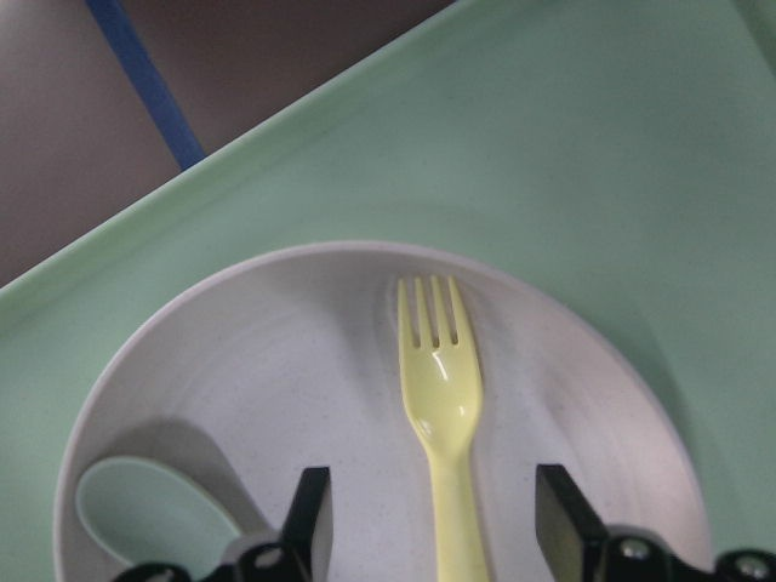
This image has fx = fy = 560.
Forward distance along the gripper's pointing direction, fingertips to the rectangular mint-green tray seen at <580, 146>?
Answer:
0.028 m
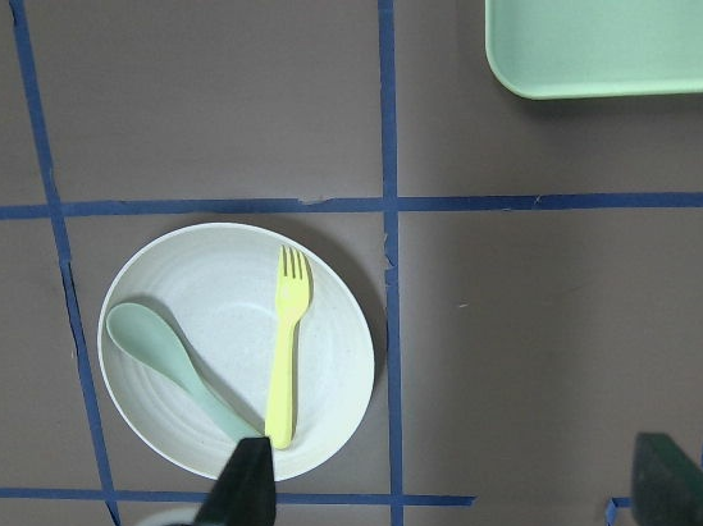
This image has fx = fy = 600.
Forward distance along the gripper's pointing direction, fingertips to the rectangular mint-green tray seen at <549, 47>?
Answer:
0.249 m
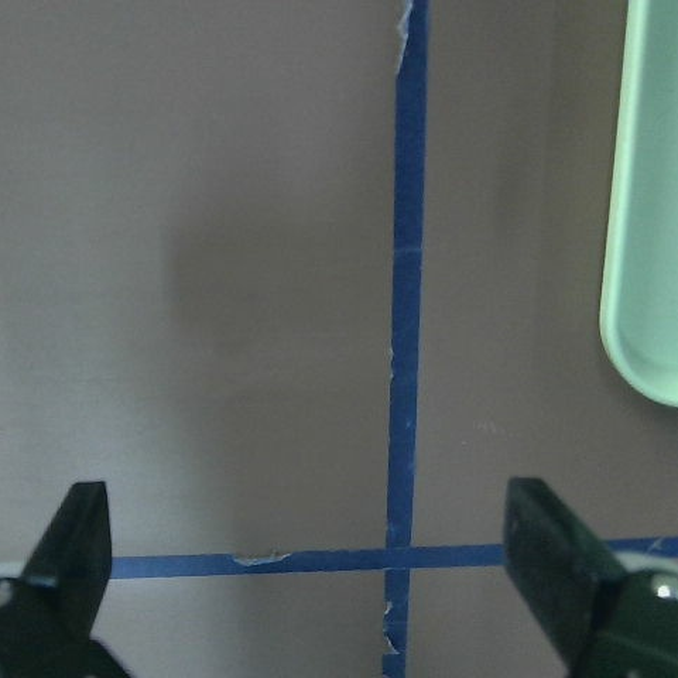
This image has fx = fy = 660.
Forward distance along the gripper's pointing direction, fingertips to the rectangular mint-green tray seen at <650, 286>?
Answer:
0.072 m
